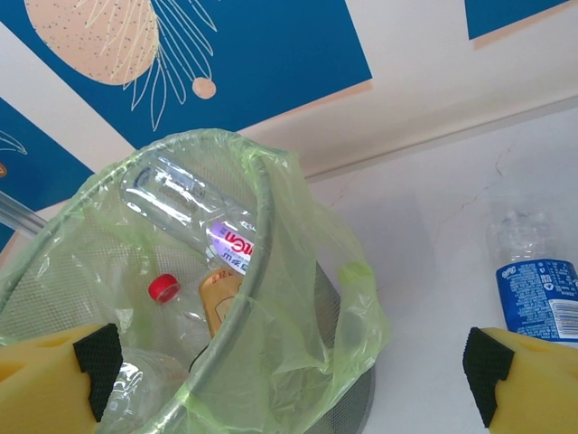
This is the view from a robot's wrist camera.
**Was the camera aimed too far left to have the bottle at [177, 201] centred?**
No

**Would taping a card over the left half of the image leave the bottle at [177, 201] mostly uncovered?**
No

